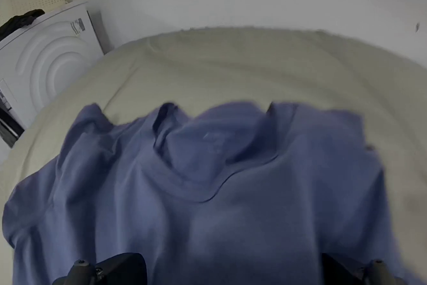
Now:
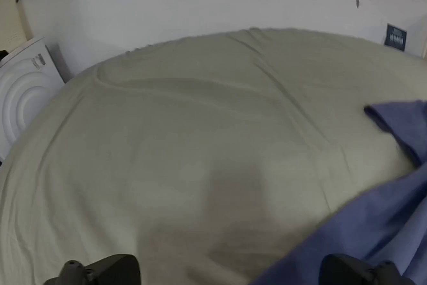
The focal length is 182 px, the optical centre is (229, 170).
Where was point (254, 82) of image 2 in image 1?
[370, 100]
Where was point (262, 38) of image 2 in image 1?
[339, 45]
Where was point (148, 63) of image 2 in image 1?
[223, 44]
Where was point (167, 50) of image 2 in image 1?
[238, 35]
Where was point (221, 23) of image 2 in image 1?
[287, 19]
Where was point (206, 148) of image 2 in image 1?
hidden
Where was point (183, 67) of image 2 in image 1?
[278, 58]
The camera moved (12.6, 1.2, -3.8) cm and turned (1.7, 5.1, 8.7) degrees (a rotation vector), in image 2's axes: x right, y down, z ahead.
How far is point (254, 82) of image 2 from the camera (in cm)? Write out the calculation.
In image 1: (370, 100)
Lens distortion: too large to triangulate
Depth by eye ~ 25.4 cm
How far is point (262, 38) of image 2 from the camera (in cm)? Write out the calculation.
In image 1: (339, 45)
Lens distortion: too large to triangulate
Depth by eye ~ 45.9 cm
